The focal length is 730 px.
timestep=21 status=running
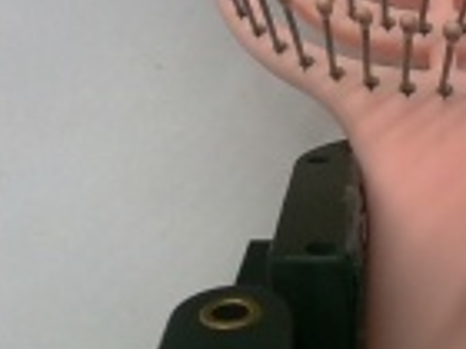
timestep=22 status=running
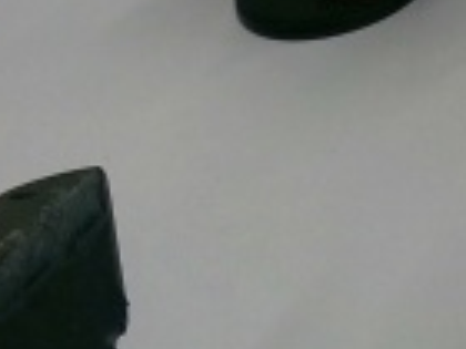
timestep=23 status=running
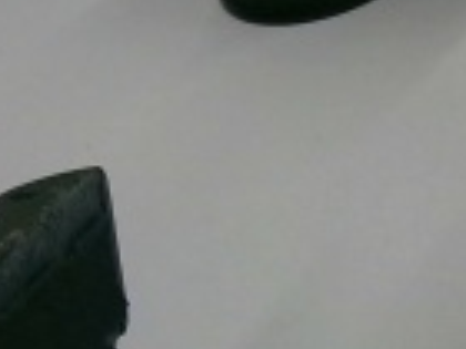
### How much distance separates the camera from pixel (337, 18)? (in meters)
Approx. 0.276 m

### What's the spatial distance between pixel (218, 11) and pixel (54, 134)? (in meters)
Approx. 0.083 m

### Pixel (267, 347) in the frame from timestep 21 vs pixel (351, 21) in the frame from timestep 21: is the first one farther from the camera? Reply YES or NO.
NO

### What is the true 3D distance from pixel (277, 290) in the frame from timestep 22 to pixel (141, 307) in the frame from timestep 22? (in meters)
Approx. 0.038 m

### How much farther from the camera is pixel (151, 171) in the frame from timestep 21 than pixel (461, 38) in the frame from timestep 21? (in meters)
Approx. 0.065 m

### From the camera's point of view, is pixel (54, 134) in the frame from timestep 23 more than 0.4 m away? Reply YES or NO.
NO

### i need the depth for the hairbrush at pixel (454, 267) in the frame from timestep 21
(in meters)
Approx. 0.089 m

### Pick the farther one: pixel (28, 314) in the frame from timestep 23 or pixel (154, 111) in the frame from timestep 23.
Pixel (154, 111) in the frame from timestep 23

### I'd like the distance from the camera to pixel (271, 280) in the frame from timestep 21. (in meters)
Approx. 0.079 m

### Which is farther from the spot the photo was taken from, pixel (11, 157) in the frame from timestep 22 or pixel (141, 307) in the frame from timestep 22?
Pixel (11, 157) in the frame from timestep 22

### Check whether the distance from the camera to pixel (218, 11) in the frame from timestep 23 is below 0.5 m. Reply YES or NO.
YES

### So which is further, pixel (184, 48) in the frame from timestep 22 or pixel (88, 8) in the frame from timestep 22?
Pixel (88, 8) in the frame from timestep 22

